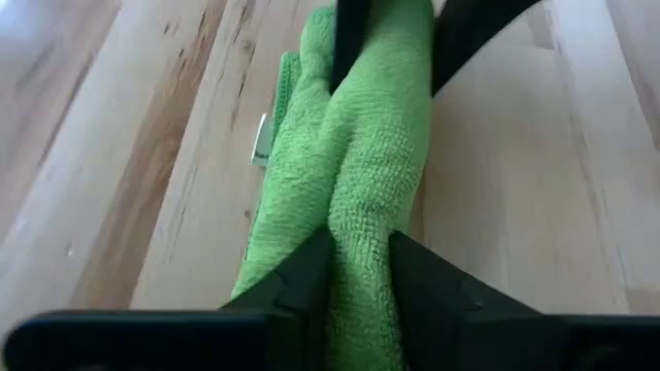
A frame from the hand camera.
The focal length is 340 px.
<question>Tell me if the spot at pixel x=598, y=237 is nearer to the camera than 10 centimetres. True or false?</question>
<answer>false</answer>
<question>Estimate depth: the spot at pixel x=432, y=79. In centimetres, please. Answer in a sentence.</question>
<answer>The distance between the lens and the spot at pixel x=432, y=79 is 13.1 centimetres.</answer>
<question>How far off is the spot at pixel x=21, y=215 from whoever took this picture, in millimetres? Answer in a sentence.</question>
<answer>The range from the camera to the spot at pixel x=21, y=215 is 105 millimetres.</answer>
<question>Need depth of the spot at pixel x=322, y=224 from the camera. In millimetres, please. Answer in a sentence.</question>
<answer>In camera coordinates, the spot at pixel x=322, y=224 has a depth of 109 millimetres.</answer>
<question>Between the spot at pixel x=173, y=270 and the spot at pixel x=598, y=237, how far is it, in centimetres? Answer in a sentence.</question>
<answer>The segment joining the spot at pixel x=598, y=237 and the spot at pixel x=173, y=270 has a length of 16.5 centimetres.</answer>
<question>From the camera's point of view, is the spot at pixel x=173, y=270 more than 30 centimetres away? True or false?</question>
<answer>false</answer>
